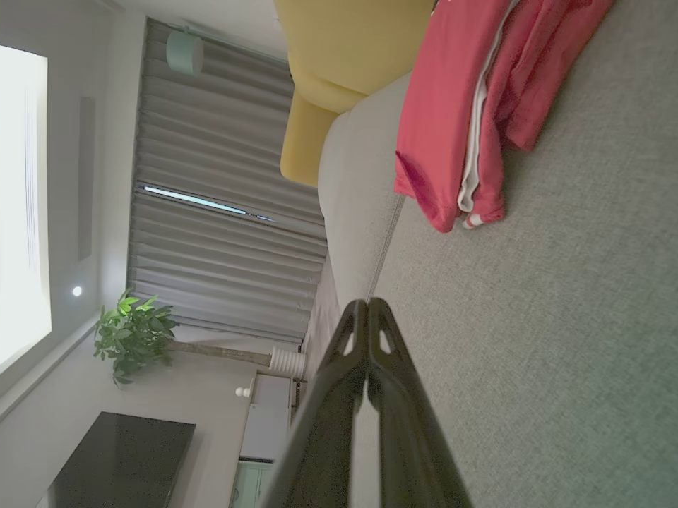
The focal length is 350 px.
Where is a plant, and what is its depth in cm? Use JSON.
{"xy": [135, 334], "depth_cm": 297.1}
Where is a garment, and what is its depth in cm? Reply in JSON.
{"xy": [546, 25], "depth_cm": 16.7}
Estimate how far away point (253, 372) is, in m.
3.57
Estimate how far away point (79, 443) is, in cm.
232.0
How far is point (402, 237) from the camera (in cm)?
37.8
